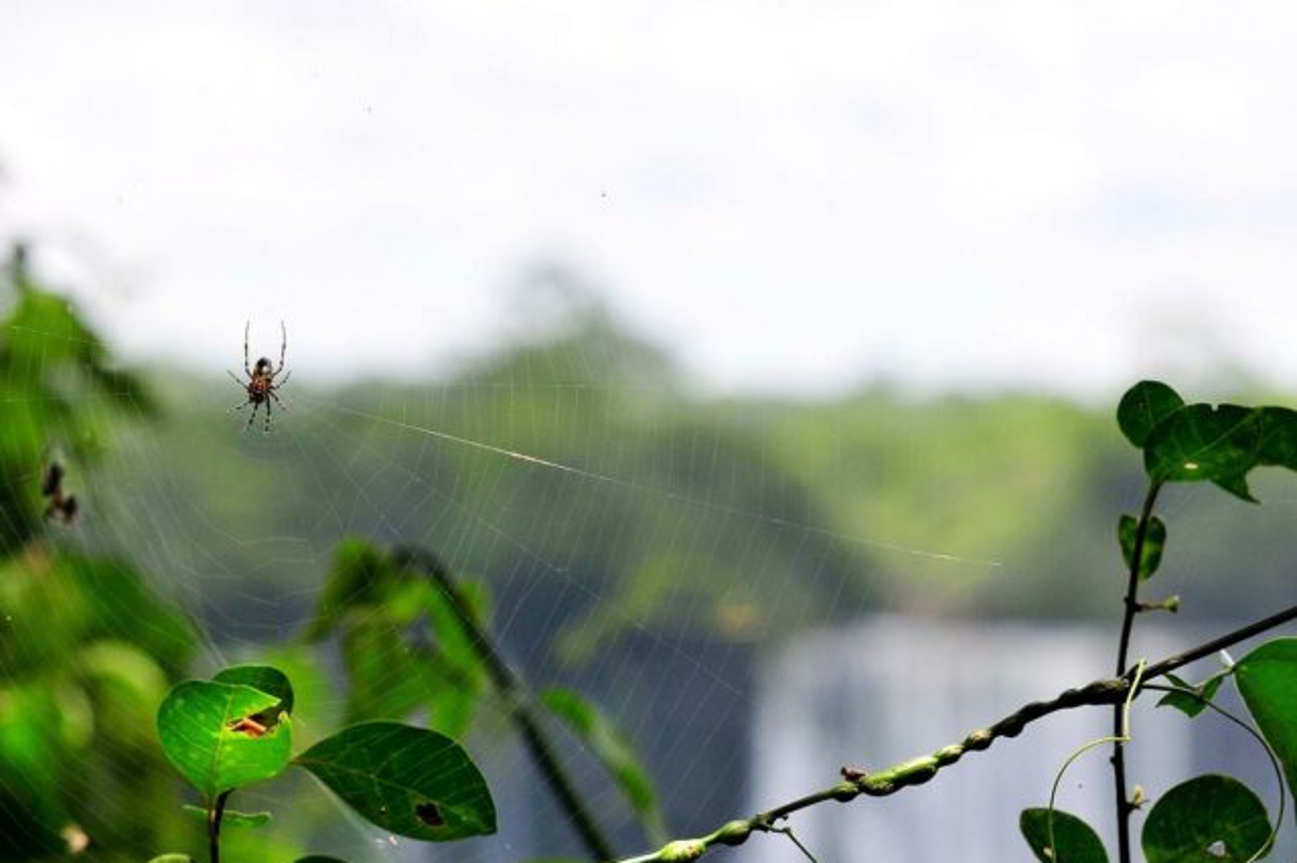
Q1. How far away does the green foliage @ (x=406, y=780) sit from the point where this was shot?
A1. 24.1 inches

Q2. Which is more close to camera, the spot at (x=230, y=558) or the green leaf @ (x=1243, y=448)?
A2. the green leaf @ (x=1243, y=448)

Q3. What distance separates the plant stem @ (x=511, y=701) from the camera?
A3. 35.7 inches

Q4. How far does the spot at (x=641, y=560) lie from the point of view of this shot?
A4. 48.7 inches

